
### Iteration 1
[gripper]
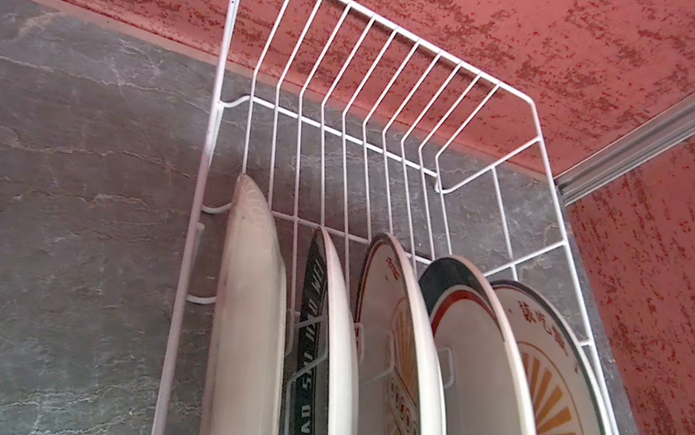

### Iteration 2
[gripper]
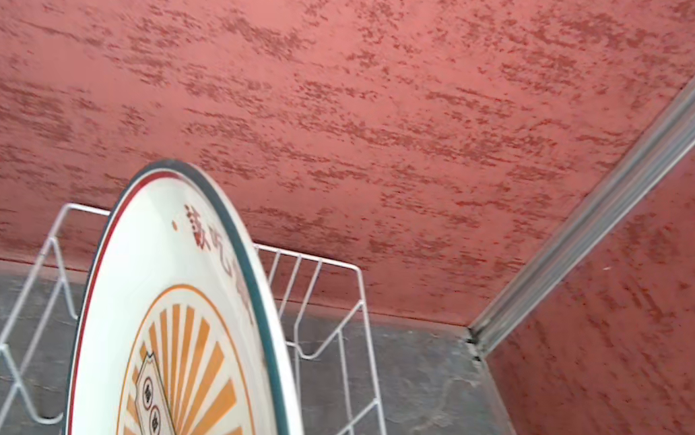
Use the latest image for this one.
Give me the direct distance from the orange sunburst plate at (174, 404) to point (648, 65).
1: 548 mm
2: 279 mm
1
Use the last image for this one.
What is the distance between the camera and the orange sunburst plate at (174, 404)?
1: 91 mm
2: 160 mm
2
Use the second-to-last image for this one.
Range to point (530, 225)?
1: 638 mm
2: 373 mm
1
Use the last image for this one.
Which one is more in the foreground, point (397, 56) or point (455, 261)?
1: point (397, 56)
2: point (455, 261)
1
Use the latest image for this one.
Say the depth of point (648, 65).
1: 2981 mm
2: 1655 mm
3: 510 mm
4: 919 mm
3
